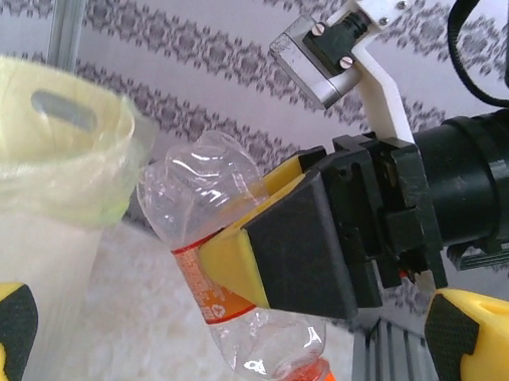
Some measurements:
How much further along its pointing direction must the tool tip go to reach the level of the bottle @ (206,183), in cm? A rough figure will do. 10 centimeters from the fingertips.
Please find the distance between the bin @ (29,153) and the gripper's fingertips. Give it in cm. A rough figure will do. Close to 45 centimeters.
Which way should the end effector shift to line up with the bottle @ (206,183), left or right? Left, judging by the image.
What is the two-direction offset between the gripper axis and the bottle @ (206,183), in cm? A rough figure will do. Go 1 centimeter to the left and 2 centimeters down.
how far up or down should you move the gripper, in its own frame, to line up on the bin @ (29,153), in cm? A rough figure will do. The gripper's vertical error to the bin @ (29,153), expressed in its own frame, is 13 centimeters down.
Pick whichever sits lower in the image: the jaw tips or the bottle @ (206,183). In the image, the jaw tips appear lower than the bottle @ (206,183).
